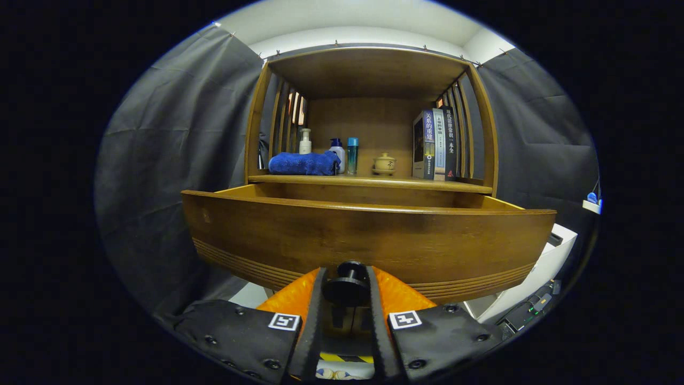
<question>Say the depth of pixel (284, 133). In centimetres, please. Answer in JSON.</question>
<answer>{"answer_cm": 50.7}</answer>
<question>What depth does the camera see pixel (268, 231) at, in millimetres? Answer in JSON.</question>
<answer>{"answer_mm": 157}</answer>
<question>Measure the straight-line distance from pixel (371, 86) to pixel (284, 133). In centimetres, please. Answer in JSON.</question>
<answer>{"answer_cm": 37.1}</answer>
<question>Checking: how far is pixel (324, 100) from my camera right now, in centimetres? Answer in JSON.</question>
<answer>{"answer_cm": 65.0}</answer>
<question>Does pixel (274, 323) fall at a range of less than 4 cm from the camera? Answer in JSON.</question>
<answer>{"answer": false}</answer>
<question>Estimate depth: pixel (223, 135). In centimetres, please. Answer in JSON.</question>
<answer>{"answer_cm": 81.0}</answer>
